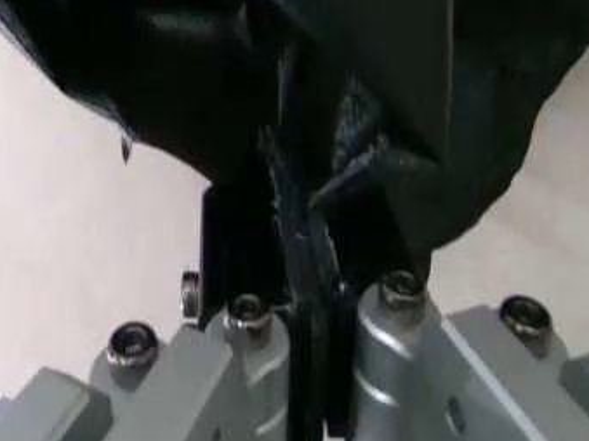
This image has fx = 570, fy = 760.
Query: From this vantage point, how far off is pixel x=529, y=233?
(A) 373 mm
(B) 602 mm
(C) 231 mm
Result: (A) 373 mm
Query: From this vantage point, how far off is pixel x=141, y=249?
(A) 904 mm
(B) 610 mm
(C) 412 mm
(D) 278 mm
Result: (C) 412 mm
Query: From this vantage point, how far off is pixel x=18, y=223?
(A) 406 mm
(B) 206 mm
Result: (A) 406 mm
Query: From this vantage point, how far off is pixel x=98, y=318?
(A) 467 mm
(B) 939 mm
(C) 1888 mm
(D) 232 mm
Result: (A) 467 mm
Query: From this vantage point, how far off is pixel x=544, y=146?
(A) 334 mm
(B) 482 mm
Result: (A) 334 mm
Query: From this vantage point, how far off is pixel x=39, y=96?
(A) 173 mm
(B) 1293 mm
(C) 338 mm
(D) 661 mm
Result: (C) 338 mm
